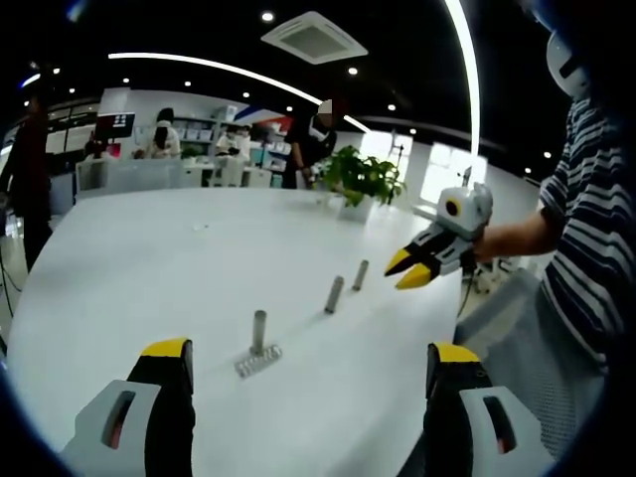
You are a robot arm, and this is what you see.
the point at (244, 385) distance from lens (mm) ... 163
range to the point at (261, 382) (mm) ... 171
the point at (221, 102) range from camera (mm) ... 3858
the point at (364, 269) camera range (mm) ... 360
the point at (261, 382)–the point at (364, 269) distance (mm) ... 251
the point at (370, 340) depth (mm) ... 259
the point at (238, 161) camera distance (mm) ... 2639
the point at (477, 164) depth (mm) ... 3220
